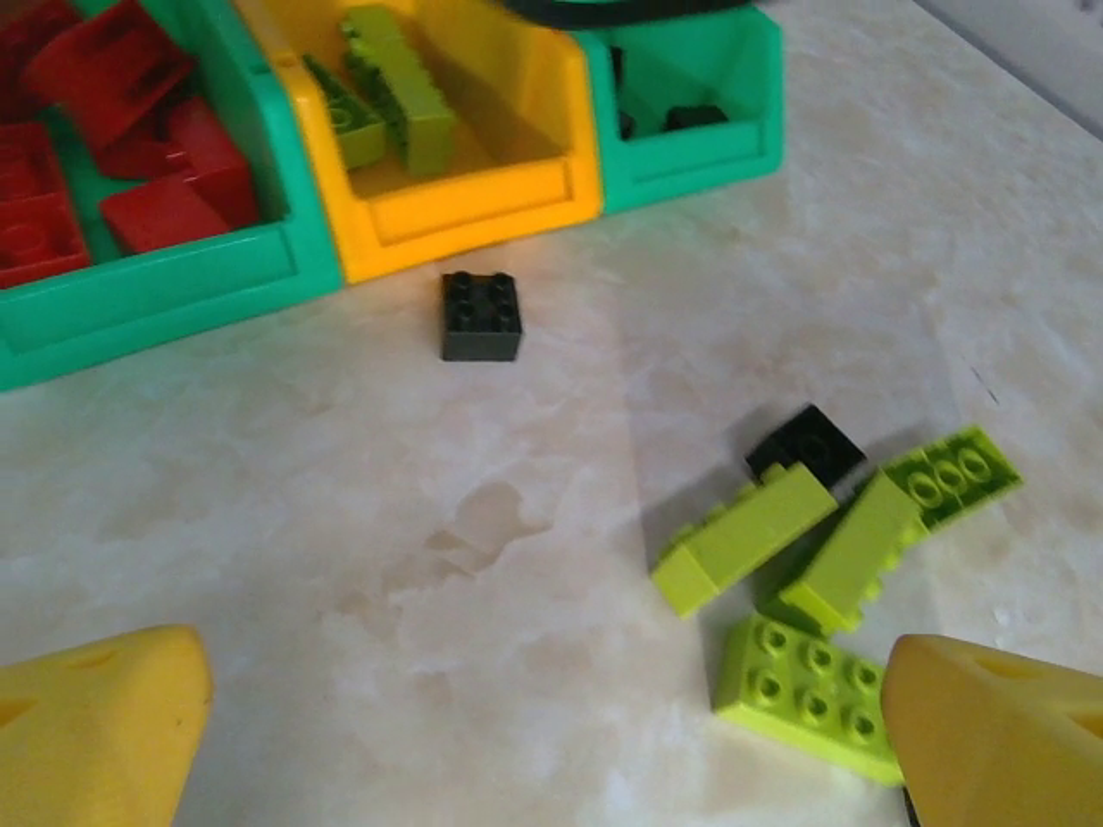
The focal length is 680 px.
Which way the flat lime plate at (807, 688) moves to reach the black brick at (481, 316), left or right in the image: left.
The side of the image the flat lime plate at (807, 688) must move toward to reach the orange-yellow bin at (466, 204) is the left.
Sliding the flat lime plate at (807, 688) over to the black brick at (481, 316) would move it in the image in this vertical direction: up.
